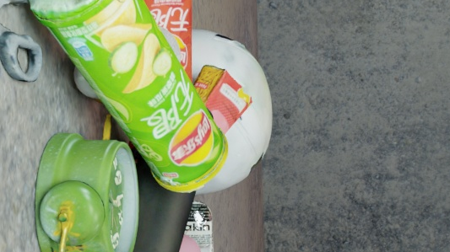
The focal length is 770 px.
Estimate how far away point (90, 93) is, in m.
0.69
